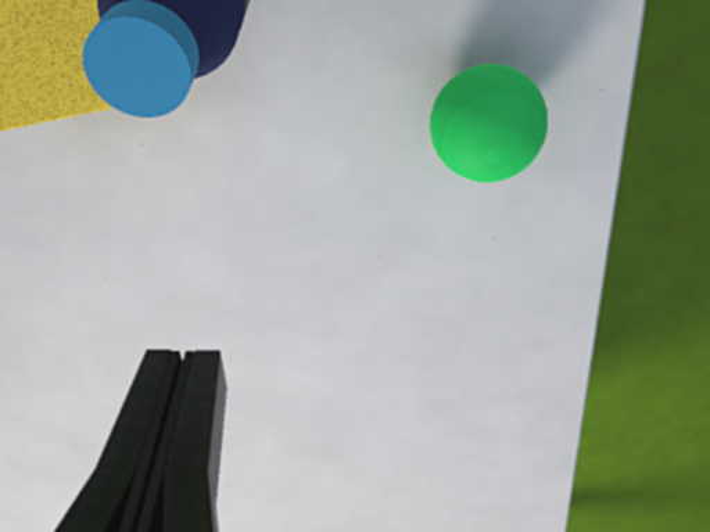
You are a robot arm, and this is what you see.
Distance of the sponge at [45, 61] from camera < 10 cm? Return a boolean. False
